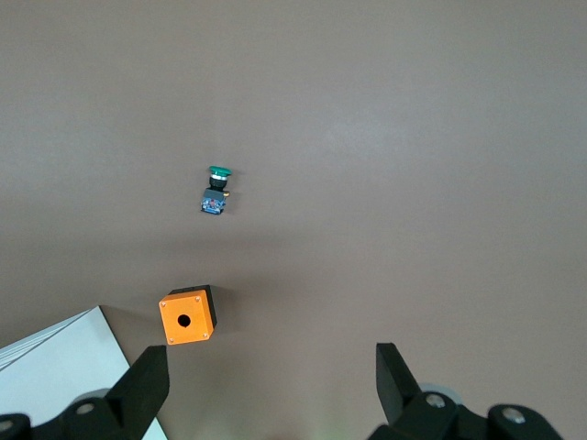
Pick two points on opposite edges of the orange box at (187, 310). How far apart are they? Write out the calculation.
Actual span: about 9.1 cm
Endpoints: (183, 289), (193, 341)
Apparent span = sqrt((193 - 183)^2 + (341 - 289)^2) = 53 px
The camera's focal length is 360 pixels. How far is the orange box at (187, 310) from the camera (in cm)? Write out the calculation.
Depth = focal length * actual span / apparent span = 360 * 9.1 / 53 = 61.8 cm
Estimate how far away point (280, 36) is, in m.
0.588
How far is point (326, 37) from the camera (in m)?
0.587
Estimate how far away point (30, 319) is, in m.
0.659
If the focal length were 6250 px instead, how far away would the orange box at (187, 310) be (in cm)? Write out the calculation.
Depth = focal length * actual span / apparent span = 6250 * 9.1 / 53 = 1073.1 cm
